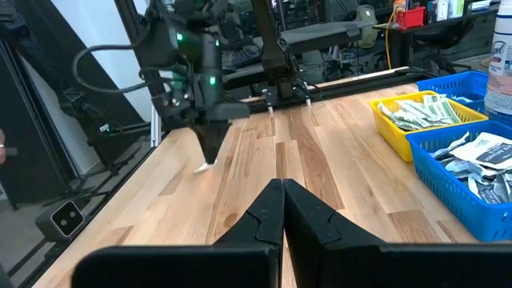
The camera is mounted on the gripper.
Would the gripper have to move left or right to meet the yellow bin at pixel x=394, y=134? right
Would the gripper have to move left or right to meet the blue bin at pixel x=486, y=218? right
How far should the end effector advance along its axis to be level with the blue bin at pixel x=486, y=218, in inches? 3.7 inches
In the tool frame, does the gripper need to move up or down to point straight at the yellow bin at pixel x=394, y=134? down
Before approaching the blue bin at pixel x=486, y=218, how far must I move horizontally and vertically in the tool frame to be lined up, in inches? 7.4 inches to the right, 3.3 inches down
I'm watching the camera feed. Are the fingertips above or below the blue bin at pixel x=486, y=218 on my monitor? above
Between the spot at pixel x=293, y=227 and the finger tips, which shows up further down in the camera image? the spot at pixel x=293, y=227
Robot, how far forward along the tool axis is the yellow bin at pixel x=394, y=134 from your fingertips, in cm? 27.8 centimetres
